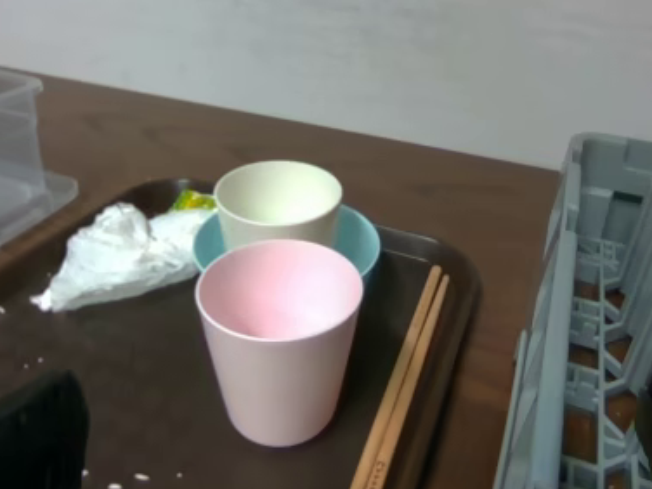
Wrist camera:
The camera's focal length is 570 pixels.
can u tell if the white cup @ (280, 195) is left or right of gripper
left
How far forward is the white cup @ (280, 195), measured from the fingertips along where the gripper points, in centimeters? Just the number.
25.6
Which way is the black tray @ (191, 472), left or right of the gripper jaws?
left
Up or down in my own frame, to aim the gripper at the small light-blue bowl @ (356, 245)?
down
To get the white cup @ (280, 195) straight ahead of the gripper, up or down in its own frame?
down
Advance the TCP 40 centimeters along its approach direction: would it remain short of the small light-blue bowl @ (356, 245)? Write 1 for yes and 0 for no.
0
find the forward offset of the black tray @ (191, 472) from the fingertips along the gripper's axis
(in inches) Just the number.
4.7
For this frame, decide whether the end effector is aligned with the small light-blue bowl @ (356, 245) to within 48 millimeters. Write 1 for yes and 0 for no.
0
